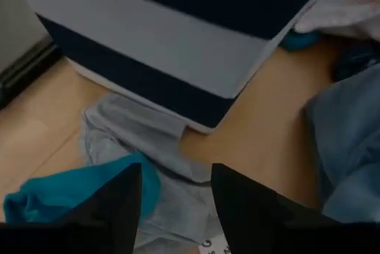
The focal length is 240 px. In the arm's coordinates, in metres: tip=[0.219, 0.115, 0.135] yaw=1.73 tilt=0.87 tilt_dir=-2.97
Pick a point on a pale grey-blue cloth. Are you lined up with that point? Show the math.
Pale grey-blue cloth: at (155, 141)
Where the gripper would land if it went straight down: (168, 223)
Offset right in the image ~ -0.011 m
Offset up in the image ~ 0.080 m
Image right, in the arm's axes = (cos(yaw), sin(yaw)) = (cos(1.73), sin(1.73)) = (-0.159, 0.987)
Image up, in the arm's axes = (-sin(yaw), cos(yaw)) = (-0.987, -0.159)
Move = offset right * image right + offset up * image up = -0.011 * (-0.159, 0.987) + 0.080 * (-0.987, -0.159) = (-0.077, -0.024) m
Target = tip + move = (0.219, 0.115) + (-0.077, -0.024) = (0.142, 0.091) m
Length of the move = sqrt((-0.077)**2 + (-0.024)**2) = 0.081 m
Lined up (within 0.02 m)? 0.081 >= 0.02, so no
